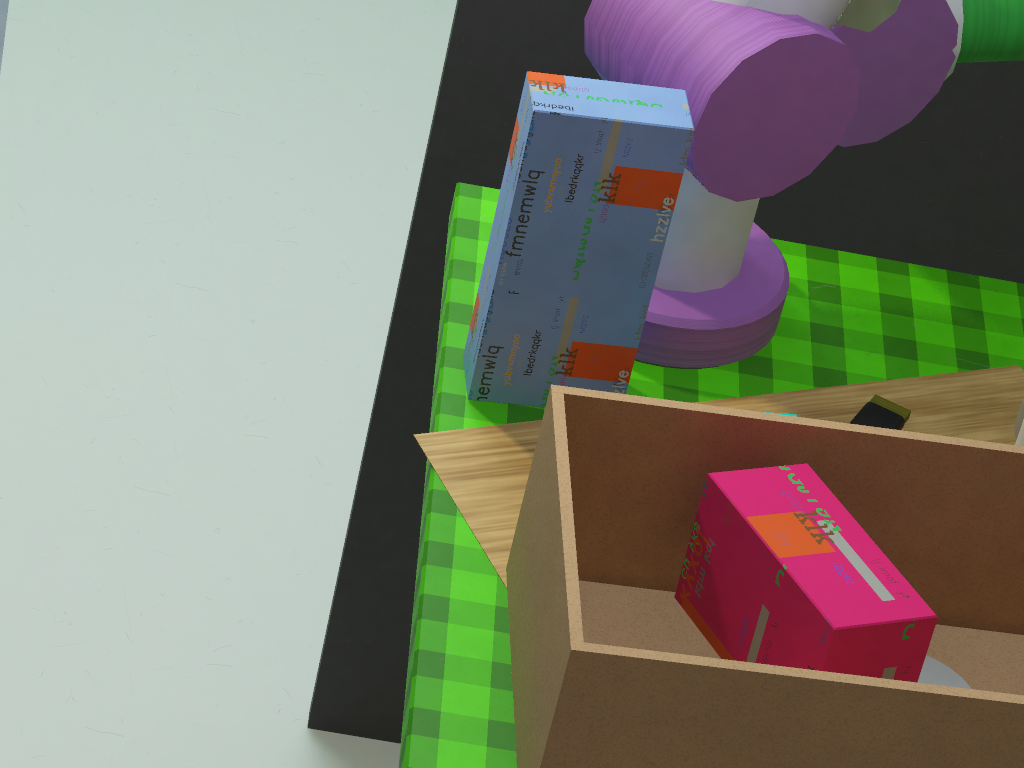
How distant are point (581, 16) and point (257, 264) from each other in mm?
889

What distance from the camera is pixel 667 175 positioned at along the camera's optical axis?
1.85 meters

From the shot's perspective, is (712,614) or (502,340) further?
(502,340)

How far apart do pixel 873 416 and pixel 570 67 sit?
42.3 cm

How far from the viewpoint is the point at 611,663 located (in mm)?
1597

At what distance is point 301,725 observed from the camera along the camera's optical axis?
2.64 m

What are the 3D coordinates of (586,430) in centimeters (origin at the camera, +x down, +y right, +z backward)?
(2.3, 3.7, -176.1)

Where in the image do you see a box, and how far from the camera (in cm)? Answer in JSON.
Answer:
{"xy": [576, 237], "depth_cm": 187.1}

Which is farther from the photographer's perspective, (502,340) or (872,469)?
(502,340)

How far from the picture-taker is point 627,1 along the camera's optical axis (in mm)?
1934

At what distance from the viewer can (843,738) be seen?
1629mm

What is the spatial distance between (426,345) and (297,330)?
0.63 m

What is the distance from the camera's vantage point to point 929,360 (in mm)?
2048

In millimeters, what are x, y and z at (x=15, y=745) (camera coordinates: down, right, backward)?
(263, -361, -2563)

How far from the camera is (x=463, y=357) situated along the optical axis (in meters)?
1.96

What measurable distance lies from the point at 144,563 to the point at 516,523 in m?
0.95

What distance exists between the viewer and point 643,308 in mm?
1903

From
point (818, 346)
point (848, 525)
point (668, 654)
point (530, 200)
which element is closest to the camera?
point (668, 654)
